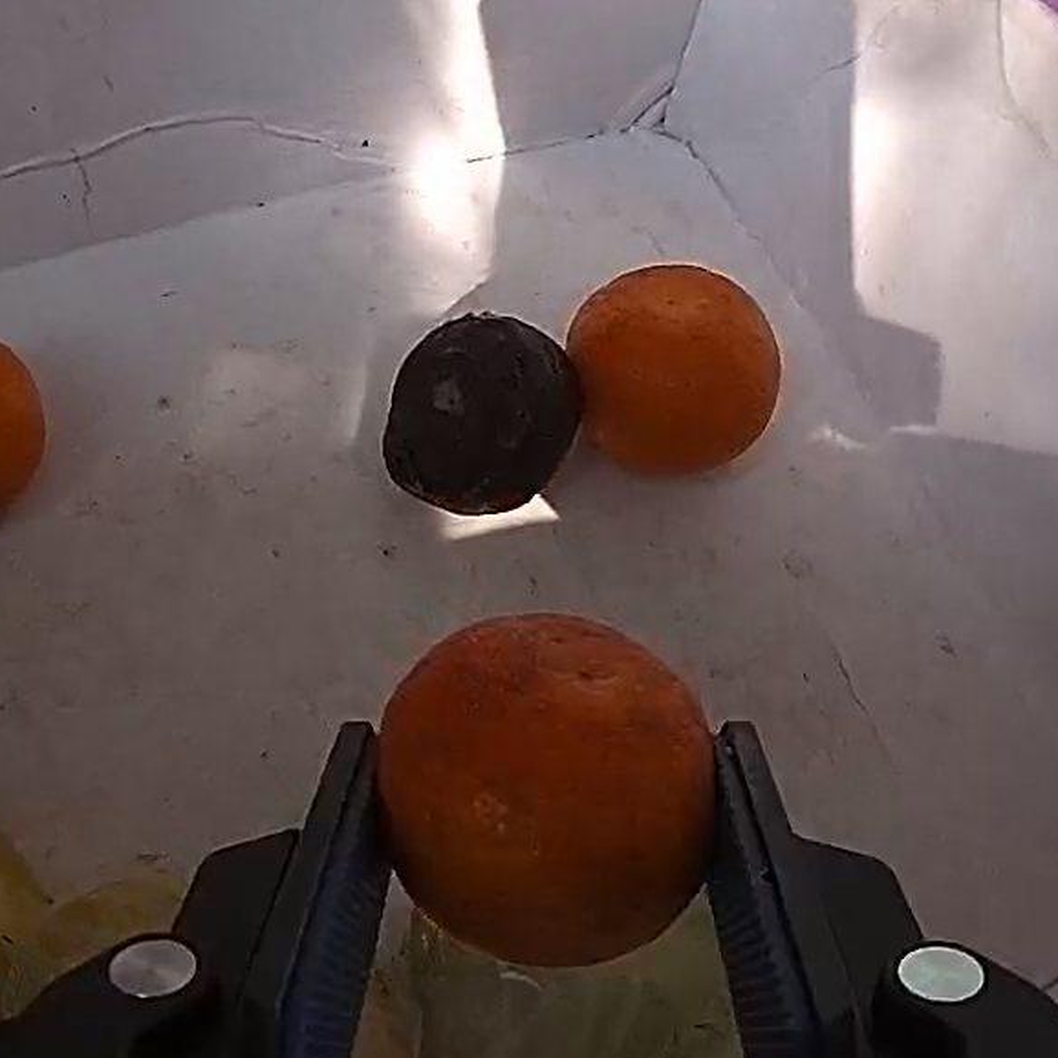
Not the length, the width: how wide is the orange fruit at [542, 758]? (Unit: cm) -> 3.3
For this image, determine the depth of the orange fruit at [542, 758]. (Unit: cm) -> 10.4
